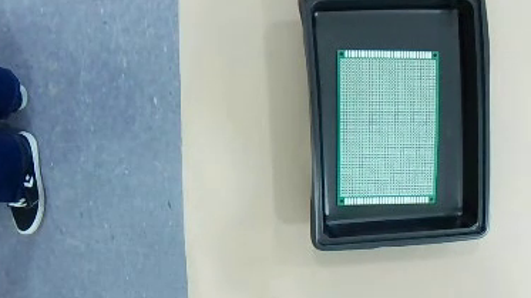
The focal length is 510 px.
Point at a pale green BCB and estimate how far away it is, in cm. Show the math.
Pixel: (389, 126)
Edges: (388, 50), (388, 204)
Size in the image = 204 - 50 = 154 px
Actual size ≈ 12.0 cm
Distance from the camera = focal length × actual size / size in the image = 510 × 12.0 / 154 = 39.7 cm
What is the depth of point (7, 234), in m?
1.371
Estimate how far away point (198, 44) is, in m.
0.378
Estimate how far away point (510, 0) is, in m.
0.358
